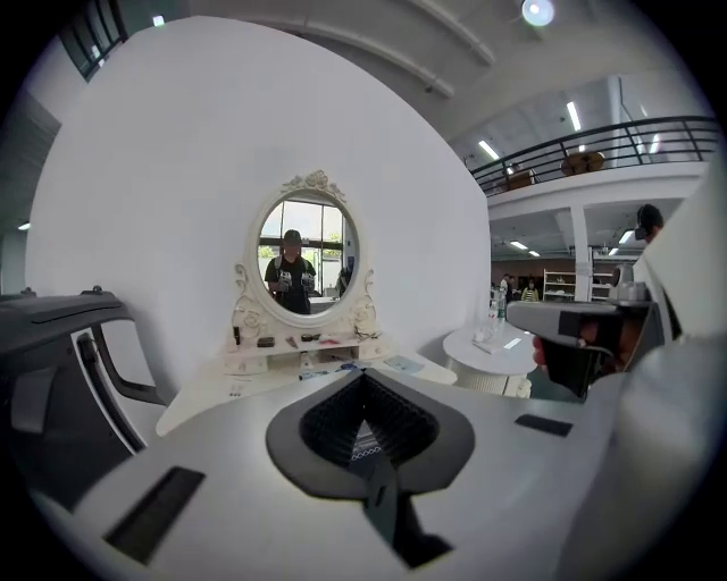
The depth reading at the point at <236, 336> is 56.9 cm.
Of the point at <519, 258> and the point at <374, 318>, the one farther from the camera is the point at <519, 258>.
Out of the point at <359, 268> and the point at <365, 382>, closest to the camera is the point at <365, 382>.
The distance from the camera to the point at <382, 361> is 72.1 cm.
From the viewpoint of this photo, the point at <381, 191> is 85.7 cm away.
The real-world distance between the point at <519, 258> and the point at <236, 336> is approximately 599.4 cm.
